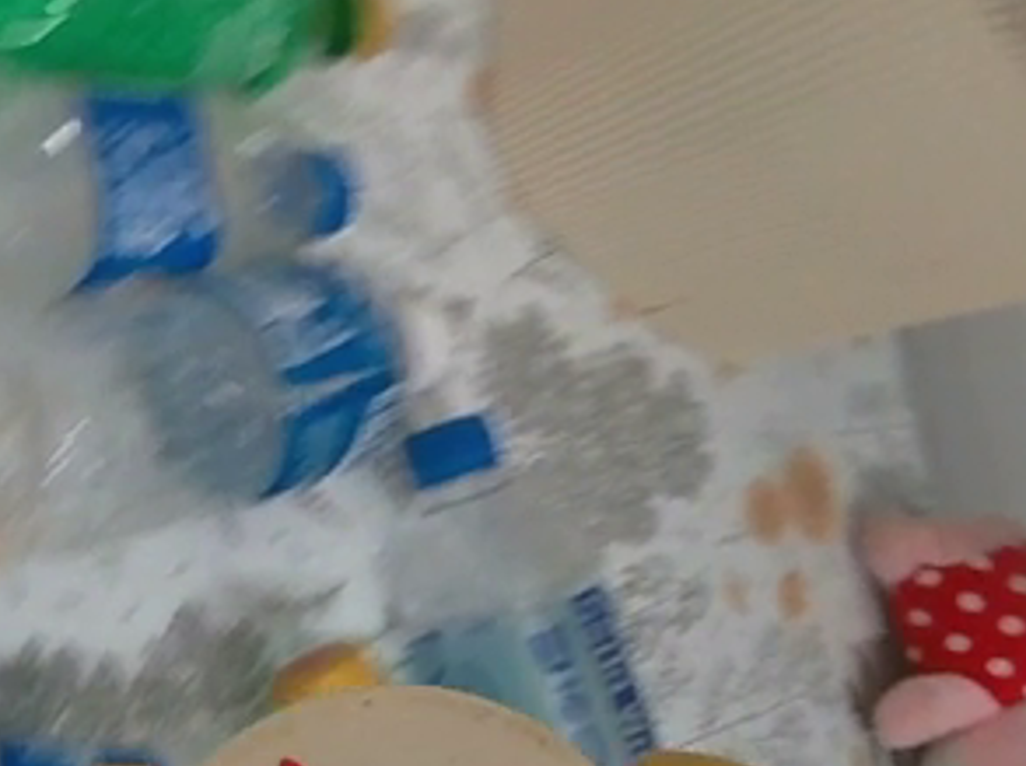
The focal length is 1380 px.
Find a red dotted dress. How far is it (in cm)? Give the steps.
Location: (982, 620)
Endpoints: (964, 564), (998, 699)
Size in the image = sqrt((998 - 964)^2 + (699 - 564)^2) = 139 px
True size: about 6.0 cm
Depth = focal length * true size / size in the image = 1380 * 6.0 / 139 = 59.6 cm
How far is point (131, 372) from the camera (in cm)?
34.4
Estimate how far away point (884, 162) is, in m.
0.457
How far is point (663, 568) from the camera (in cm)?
55.2
